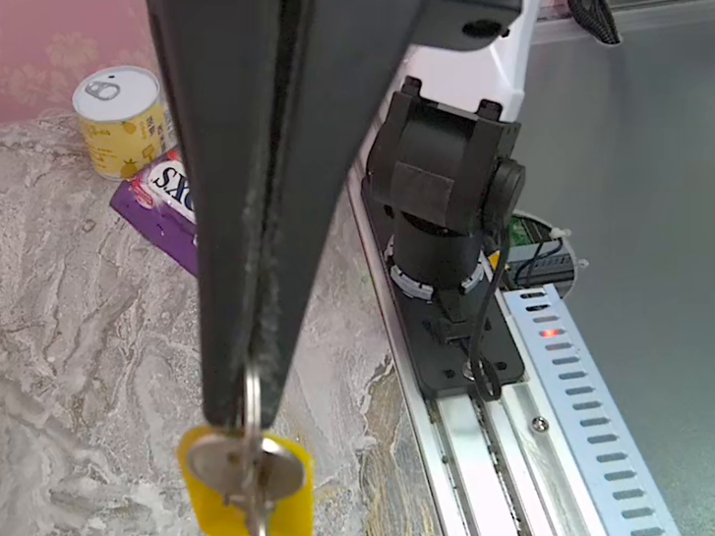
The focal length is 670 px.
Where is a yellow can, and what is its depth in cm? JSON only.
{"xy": [122, 96], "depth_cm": 56.6}
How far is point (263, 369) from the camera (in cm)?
9.1
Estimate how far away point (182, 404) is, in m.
0.450
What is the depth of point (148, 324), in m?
0.495
